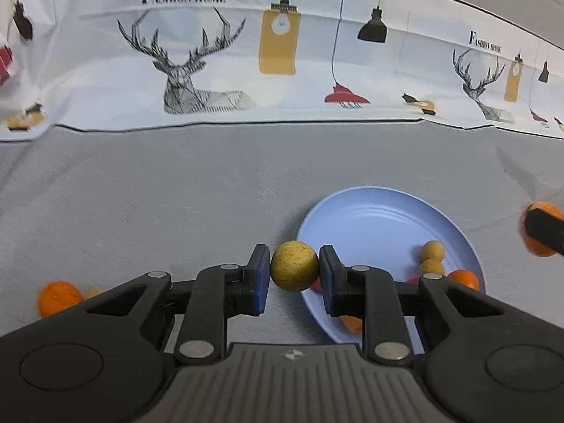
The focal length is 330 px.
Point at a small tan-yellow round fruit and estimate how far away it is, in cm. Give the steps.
Position in the image: (294, 265)
Endpoints: (295, 240), (295, 292)
Size in the image = 292 - 240 = 52 px
True size ~ 2.2 cm
Depth = focal length * true size / size in the image = 330 * 2.2 / 52 = 14.0 cm
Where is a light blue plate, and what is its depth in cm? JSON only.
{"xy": [377, 222], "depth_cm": 34.1}
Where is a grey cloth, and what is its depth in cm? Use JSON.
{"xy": [149, 196], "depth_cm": 30.6}
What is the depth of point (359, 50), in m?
0.552
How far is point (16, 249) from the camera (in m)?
0.214
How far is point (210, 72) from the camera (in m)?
0.474
